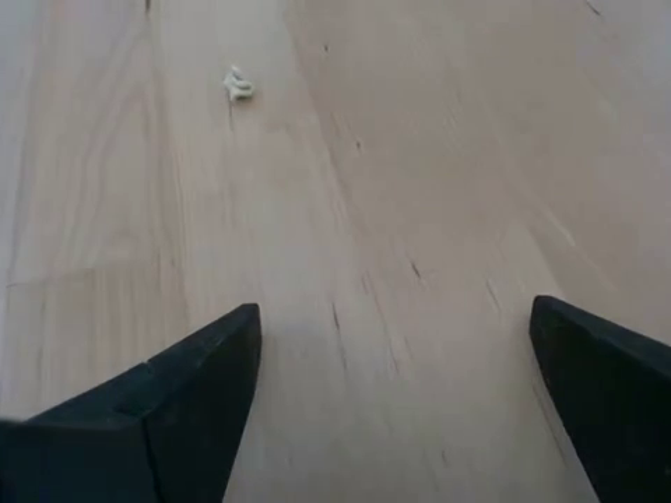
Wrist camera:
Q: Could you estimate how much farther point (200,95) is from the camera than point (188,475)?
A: about 0.081 meters
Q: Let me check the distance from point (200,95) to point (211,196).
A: about 0.043 meters
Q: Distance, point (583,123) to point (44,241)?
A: about 0.158 meters
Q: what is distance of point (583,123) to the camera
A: about 0.136 meters
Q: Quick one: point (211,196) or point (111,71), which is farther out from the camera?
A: point (111,71)
